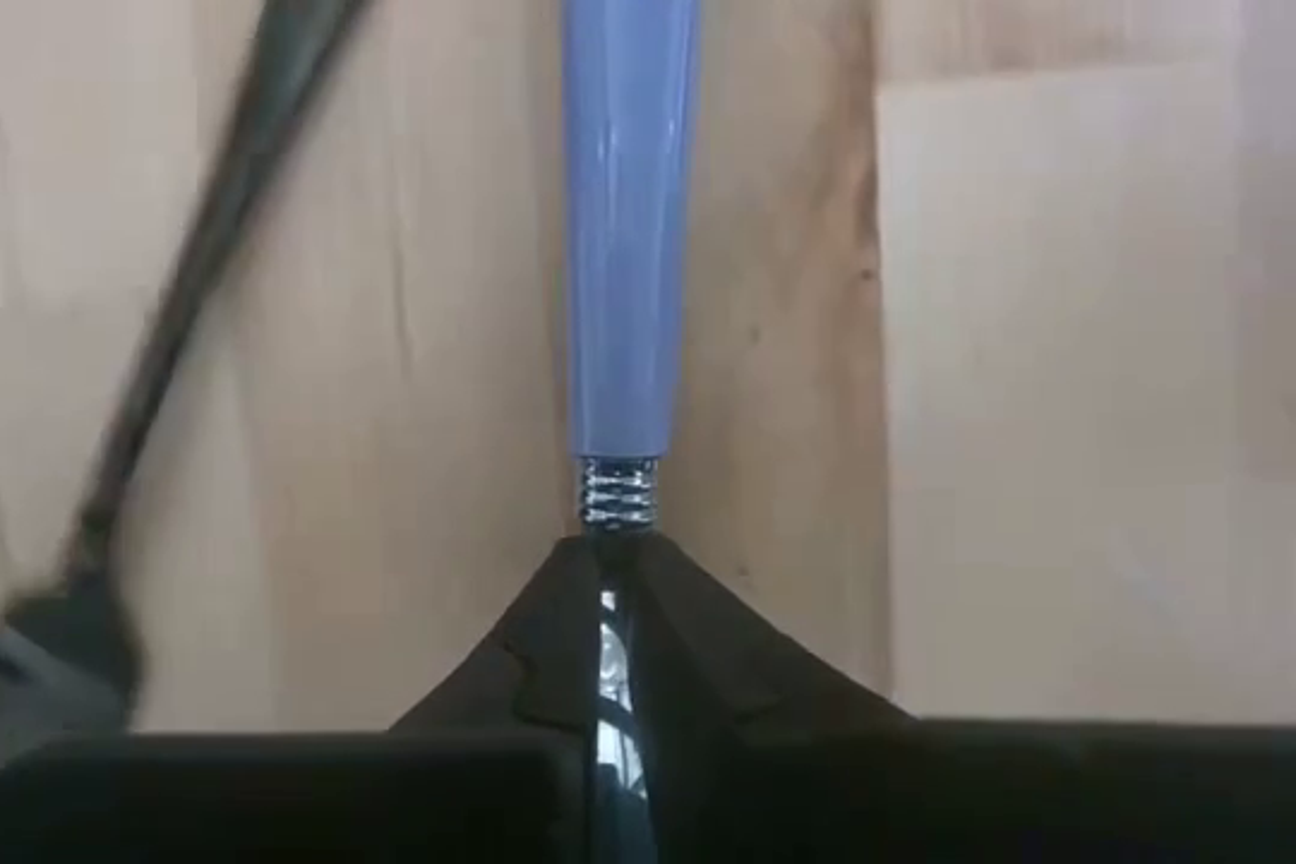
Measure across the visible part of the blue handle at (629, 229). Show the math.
Real span ≈ 1.4 cm
Opposite edges: (570, 229), (682, 229)
Span in the image = 682 - 570 = 112 px
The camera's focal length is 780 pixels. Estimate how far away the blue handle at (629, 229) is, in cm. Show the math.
Distance = focal length * real span / span in the image = 780 * 1.4 / 112 = 9.8 cm
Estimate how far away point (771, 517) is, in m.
0.109
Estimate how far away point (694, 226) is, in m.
0.105
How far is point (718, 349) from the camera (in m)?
0.106
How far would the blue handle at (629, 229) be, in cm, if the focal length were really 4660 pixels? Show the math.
Distance = focal length * real span / span in the image = 4660 * 1.4 / 112 = 58.2 cm
